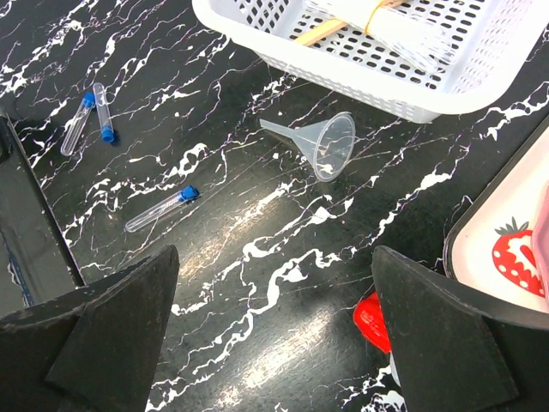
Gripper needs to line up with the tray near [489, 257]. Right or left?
right
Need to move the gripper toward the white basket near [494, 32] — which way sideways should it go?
right
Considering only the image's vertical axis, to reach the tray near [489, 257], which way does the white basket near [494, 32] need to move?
down
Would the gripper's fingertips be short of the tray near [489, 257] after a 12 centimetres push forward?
no
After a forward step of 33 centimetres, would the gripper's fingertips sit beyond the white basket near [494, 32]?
yes
